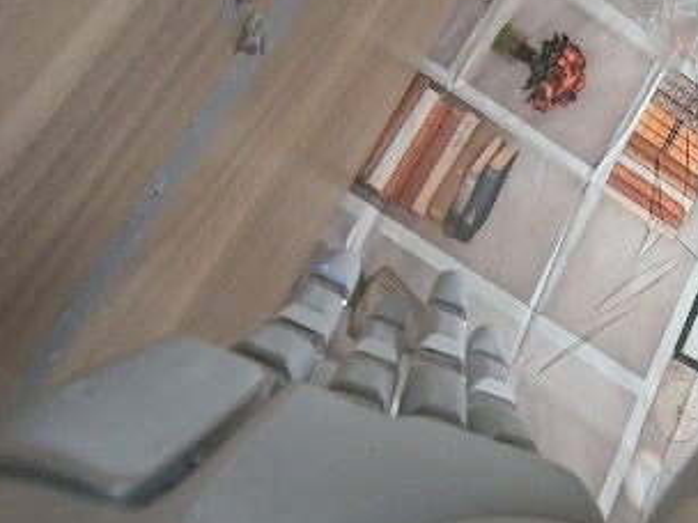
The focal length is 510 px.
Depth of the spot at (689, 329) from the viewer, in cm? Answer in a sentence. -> The spot at (689, 329) is at a depth of 49.9cm.
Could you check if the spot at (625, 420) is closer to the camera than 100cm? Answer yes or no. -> yes
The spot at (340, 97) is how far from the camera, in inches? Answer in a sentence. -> In this image, the depth of the spot at (340, 97) is roughly 16.6in.
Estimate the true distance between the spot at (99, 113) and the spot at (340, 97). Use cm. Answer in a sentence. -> The spot at (99, 113) and the spot at (340, 97) are 22.3cm apart.
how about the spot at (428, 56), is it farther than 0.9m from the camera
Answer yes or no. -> no
